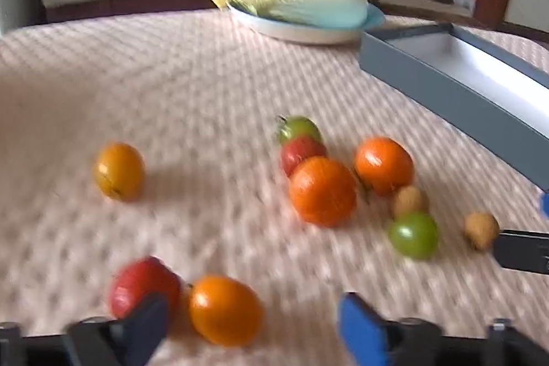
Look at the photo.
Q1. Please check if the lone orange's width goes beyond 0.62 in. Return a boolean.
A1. True

